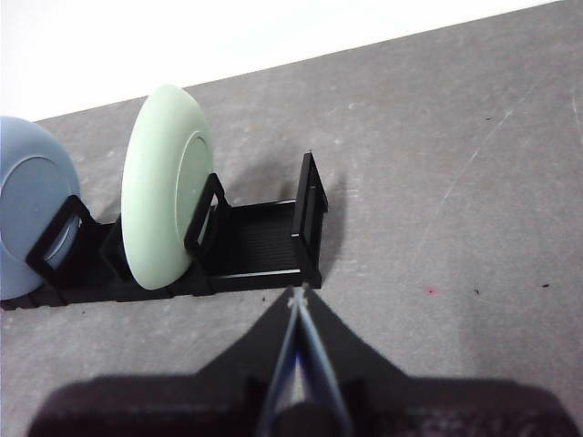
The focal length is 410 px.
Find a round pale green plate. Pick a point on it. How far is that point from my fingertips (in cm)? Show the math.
Where the fingertips would meet: pixel (298, 296), depth: about 13.4 cm
Round pale green plate: pixel (168, 158), depth: about 33.3 cm
Ahead = object depth - fingertip depth = 33.3 - 13.4 = 19.9 cm
Right of the fingertips: about -10.5 cm
Down from the fingertips: about -7.3 cm
Distance = sqrt(ahead^2 + right^2 + down^2) = sqrt(19.9^2 + (-10.5)^2 + (-7.3)^2) = 23.7 cm
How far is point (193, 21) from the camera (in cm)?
74.7
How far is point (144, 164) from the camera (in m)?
0.312
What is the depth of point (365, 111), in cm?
59.1
